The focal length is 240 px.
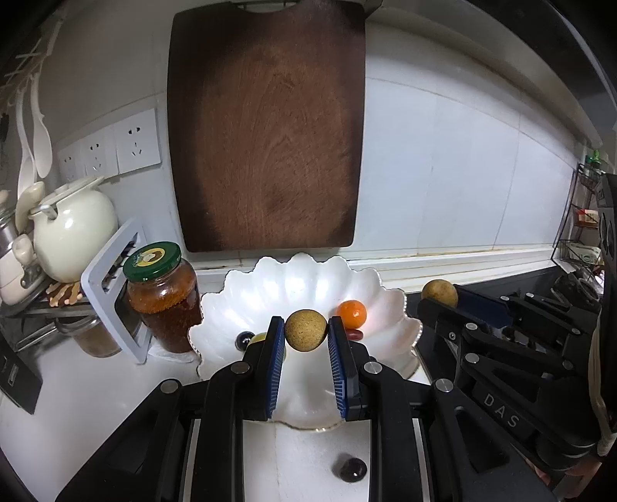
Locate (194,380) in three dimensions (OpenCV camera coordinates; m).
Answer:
(-0.150, 0.159, 0.264)

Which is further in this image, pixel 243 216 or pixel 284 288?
pixel 284 288

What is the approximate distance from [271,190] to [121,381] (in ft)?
1.188

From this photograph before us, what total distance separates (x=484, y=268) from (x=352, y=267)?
36.6 cm

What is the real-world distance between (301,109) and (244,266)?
0.274 metres

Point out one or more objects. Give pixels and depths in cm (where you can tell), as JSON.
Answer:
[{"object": "small orange fruit", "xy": [351, 314], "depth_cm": 32.1}, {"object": "white countertop", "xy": [85, 390]}, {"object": "white scalloped bowl", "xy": [390, 305], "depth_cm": 32.2}, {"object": "green-lidded glass jar", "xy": [164, 295]}]

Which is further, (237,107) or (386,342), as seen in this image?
(386,342)

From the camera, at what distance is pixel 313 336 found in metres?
0.111

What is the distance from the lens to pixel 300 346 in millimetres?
111

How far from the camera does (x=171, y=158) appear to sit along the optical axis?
267 millimetres

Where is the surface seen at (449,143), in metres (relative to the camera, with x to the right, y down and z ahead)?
(0.250, -0.207, 0.319)

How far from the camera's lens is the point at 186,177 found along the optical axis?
286 mm

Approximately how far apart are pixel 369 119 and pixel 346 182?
0.107 m

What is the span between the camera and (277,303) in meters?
0.372

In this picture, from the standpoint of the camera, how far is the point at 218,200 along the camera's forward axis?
0.311 m

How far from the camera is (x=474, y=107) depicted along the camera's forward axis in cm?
27.9

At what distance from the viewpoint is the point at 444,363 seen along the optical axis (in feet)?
0.908

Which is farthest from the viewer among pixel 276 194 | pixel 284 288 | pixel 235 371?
pixel 284 288
